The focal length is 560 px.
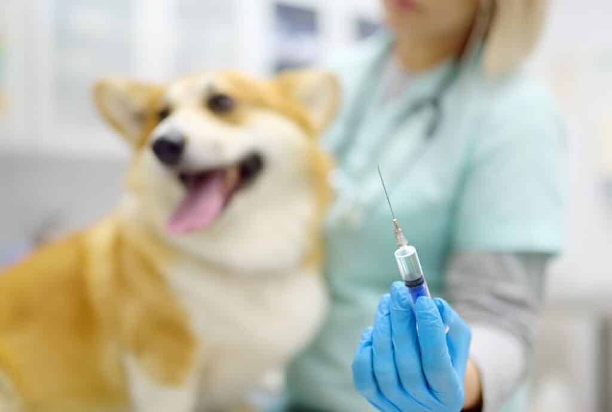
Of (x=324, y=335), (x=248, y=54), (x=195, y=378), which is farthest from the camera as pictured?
(x=248, y=54)

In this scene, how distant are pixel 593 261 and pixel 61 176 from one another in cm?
188

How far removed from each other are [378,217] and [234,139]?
0.22 metres

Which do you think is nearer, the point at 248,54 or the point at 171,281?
the point at 171,281

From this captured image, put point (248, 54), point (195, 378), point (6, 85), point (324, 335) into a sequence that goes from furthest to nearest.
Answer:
point (248, 54)
point (6, 85)
point (324, 335)
point (195, 378)

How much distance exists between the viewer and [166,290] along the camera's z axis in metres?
0.71

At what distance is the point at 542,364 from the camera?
165 cm

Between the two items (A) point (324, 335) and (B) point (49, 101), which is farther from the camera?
(B) point (49, 101)

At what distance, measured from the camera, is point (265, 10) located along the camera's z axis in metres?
1.80

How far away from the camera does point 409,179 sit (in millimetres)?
775

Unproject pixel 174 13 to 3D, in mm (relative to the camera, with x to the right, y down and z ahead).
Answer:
(-395, -579, 1692)

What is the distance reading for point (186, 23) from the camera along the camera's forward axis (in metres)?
1.73

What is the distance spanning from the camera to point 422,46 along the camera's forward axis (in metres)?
0.87

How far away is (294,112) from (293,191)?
0.36 feet

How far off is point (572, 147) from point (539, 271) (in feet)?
5.10

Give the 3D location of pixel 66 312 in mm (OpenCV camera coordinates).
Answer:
(-306, 136, 720)

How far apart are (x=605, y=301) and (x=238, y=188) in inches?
62.6

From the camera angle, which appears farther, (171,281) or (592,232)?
(592,232)

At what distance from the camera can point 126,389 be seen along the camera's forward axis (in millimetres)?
718

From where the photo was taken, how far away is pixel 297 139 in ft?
2.51

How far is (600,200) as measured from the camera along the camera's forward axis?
202cm

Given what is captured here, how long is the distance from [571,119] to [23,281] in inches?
77.5

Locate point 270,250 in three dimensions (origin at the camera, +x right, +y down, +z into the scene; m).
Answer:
(-0.05, 0.06, 0.76)
